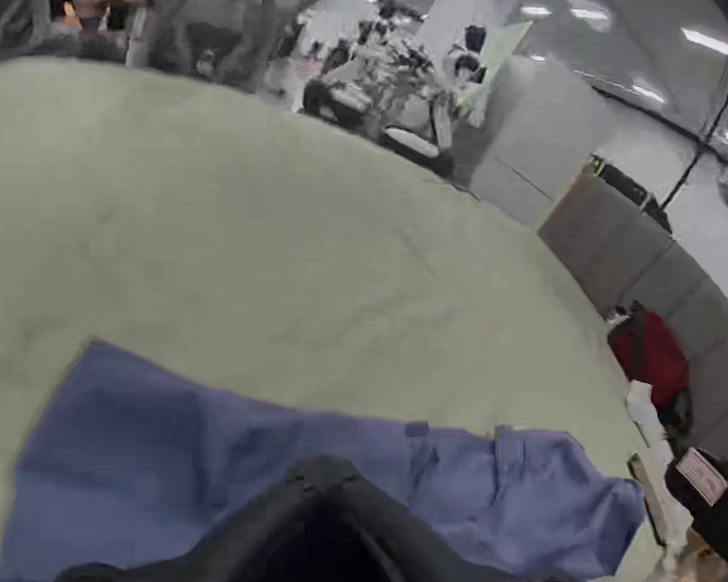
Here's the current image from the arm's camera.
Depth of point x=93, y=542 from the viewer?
7.9 centimetres

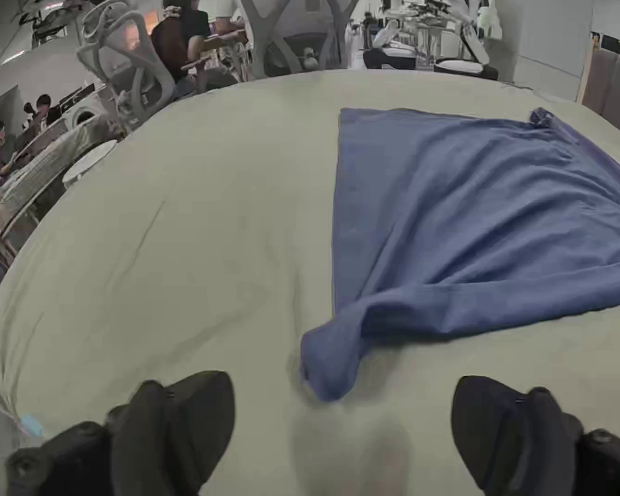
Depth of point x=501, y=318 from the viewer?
14.2 centimetres

